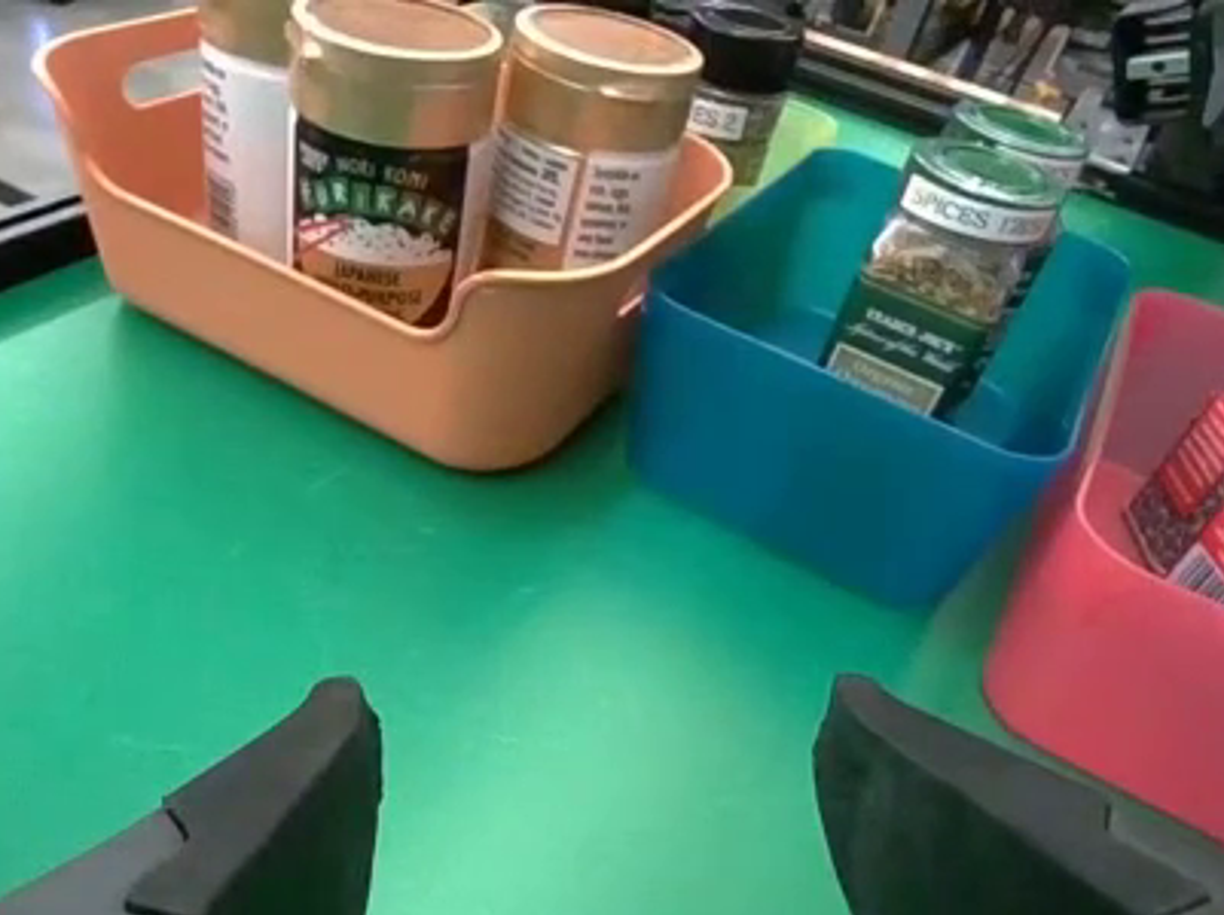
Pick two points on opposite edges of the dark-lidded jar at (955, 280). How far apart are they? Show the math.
Real span ≈ 4.1 cm
Endpoints: (874, 244), (1005, 303)
Apparent span = √((1005 - 874)² + (303 - 244)²) = 144 px
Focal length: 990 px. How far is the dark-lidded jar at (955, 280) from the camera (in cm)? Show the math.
Depth = focal length · real span / apparent span = 990 · 4.1 / 144 = 28.2 cm
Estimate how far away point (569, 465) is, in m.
0.33
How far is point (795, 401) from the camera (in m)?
0.28
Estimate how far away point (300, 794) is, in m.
0.08
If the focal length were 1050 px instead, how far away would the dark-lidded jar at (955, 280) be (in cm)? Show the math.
Depth = focal length · real span / apparent span = 1050 · 4.1 / 144 = 29.9 cm
